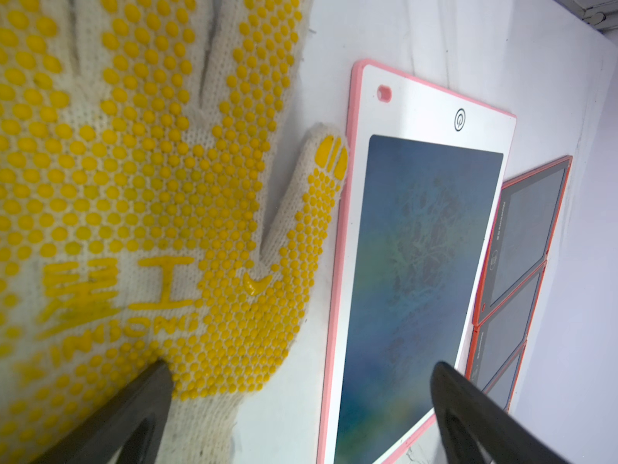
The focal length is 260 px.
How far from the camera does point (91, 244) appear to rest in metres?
0.066

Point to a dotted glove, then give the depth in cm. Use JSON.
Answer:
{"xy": [119, 180], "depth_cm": 6.6}

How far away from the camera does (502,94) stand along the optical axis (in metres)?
0.187

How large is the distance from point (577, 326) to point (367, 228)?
0.618 m

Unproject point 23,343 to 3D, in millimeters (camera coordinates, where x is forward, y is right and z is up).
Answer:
(62, -69, -25)

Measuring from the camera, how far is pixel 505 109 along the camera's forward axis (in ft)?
0.640

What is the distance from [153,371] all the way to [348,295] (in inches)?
3.64

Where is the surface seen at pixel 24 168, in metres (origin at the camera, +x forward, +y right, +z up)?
(0.056, -0.063, 0.013)

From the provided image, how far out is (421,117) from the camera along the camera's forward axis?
14.0cm

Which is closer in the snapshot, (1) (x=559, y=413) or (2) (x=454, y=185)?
(2) (x=454, y=185)

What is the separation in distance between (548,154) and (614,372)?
467 mm

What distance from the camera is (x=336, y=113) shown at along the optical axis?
109 mm

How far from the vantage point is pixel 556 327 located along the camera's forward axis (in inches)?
20.50

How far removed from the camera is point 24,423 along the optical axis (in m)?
0.065

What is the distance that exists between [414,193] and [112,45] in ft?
0.474

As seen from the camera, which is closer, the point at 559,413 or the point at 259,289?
the point at 259,289

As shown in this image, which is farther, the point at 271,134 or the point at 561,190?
the point at 561,190

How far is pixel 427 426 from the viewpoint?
272mm
